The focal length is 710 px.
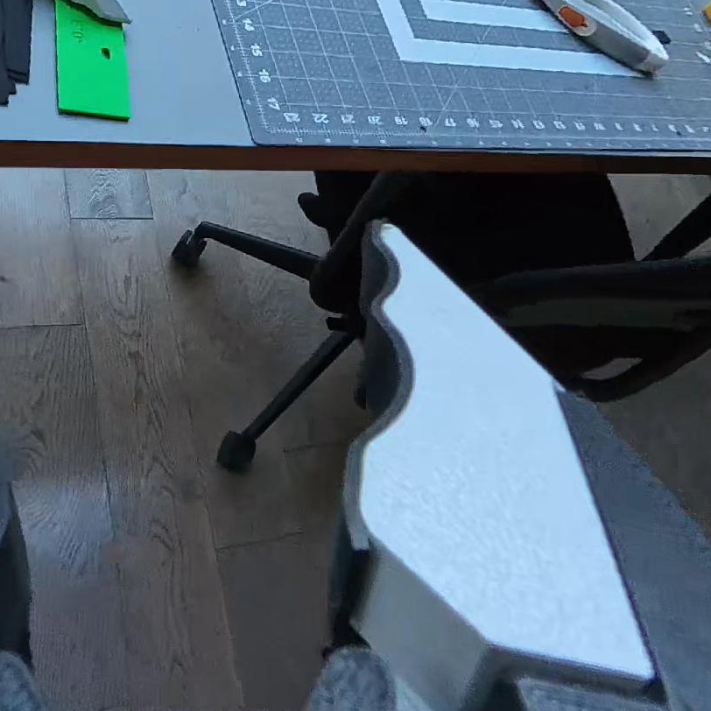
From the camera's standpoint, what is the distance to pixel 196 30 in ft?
1.636

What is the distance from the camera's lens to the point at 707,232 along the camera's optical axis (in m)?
1.110

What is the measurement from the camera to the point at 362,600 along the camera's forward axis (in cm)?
7.8

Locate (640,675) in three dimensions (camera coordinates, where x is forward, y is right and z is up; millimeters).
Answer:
(71, 22, -26)

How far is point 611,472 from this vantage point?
0.293 feet

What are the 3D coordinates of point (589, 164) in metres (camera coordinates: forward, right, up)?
(0.705, 0.205, 0.182)

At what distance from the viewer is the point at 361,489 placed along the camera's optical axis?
0.081 meters

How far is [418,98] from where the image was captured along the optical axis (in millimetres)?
595

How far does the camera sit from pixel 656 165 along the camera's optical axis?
75.9cm

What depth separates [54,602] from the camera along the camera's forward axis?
998mm

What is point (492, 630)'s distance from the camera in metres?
0.071
